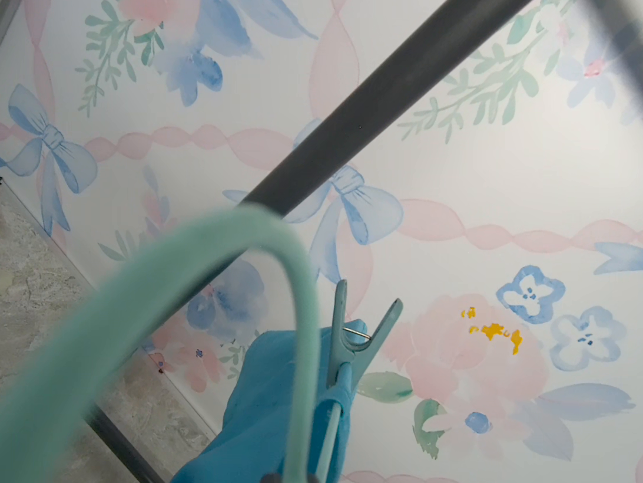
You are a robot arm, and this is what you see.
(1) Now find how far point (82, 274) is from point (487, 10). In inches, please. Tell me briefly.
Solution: From point (487, 10) to point (82, 274) it is 22.1 in.
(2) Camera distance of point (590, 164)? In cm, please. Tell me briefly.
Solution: Point (590, 164) sits 39.5 cm from the camera.
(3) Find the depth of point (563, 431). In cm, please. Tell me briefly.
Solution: The distance between the lens and point (563, 431) is 47.7 cm.
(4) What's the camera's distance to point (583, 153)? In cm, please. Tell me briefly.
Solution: In this image, the depth of point (583, 153) is roughly 39.4 cm.
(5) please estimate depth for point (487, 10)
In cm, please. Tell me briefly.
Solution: The depth of point (487, 10) is 16.2 cm.
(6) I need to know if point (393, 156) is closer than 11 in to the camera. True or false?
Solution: False.
